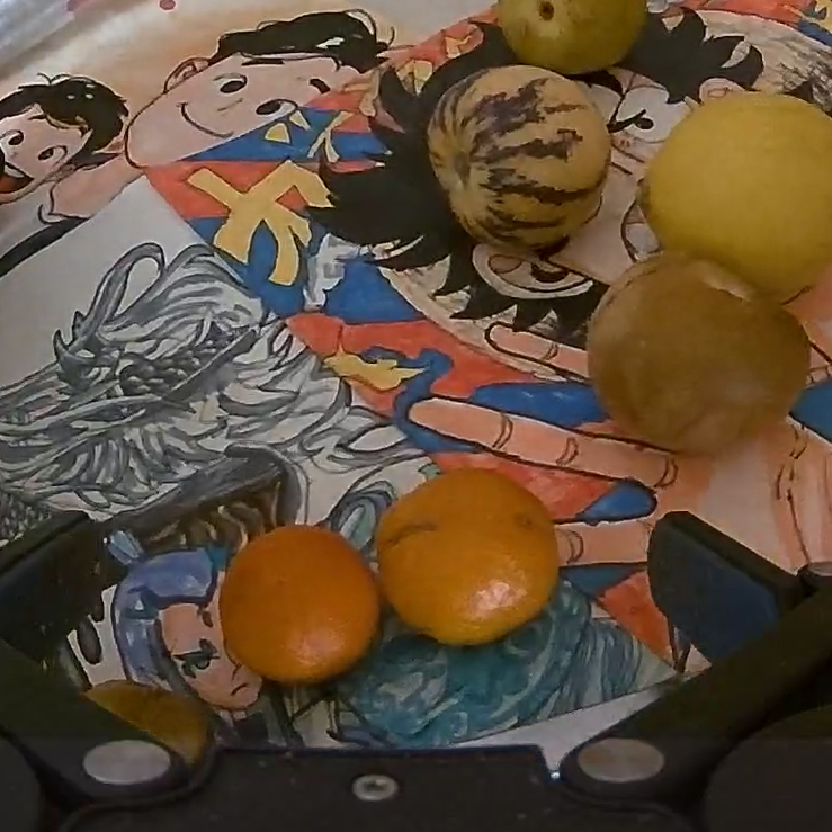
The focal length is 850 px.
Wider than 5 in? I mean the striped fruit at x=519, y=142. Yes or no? No
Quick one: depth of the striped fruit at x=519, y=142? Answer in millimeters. 215 mm
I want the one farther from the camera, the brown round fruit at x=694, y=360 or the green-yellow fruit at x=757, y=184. The green-yellow fruit
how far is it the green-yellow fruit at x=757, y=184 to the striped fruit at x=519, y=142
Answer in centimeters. 6.3 cm
